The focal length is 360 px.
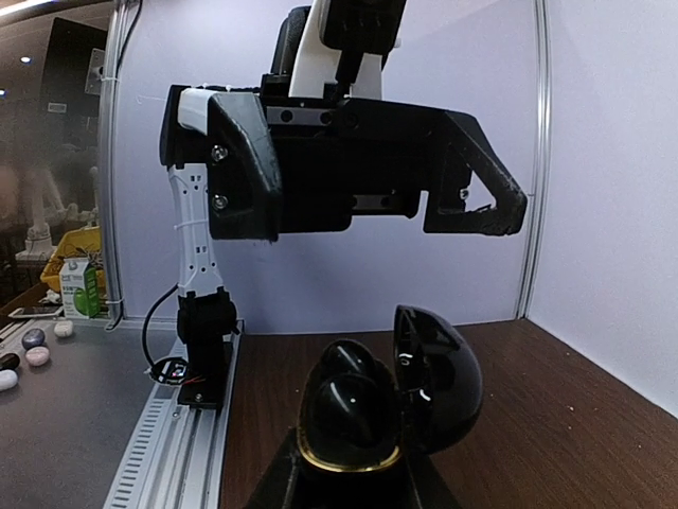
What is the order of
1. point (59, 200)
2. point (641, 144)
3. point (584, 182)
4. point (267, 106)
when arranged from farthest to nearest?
point (59, 200), point (584, 182), point (641, 144), point (267, 106)

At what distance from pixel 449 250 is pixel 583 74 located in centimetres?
54.0

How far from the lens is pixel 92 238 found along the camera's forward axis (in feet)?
3.006

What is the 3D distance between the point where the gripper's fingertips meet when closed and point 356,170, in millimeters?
129

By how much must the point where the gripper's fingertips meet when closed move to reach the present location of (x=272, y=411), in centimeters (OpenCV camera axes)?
(-10.4, 17.4, 38.2)

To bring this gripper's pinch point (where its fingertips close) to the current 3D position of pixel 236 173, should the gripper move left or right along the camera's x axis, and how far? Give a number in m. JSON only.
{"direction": "left", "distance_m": 0.045}

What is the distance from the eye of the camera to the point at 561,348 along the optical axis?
674 mm

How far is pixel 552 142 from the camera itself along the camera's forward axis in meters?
0.774

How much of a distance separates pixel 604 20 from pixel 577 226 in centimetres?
48.5

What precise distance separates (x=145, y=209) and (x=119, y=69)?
0.309 m

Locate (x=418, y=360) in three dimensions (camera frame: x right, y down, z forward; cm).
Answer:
(1.8, 2.6, 8.2)

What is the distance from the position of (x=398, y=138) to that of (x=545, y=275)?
32.48 inches

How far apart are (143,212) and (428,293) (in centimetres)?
65.9

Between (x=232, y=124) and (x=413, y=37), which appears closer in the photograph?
(x=232, y=124)

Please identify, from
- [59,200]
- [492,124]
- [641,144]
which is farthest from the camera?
[59,200]

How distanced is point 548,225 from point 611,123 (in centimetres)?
31.3

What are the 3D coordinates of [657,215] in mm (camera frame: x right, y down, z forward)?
(582, -68, 489)

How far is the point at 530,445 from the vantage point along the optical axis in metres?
0.398

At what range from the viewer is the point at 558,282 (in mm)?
766

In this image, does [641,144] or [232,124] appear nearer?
[232,124]

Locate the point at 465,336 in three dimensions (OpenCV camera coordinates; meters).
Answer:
(0.266, 0.185, 0.743)

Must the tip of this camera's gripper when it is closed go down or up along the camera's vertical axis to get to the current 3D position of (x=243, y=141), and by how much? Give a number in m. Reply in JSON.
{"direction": "up", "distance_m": 0.089}

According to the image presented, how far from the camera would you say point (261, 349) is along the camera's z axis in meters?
0.653

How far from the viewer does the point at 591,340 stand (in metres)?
0.644

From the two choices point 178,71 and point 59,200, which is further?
point 59,200

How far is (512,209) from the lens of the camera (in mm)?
119

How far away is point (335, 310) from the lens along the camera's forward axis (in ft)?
2.592
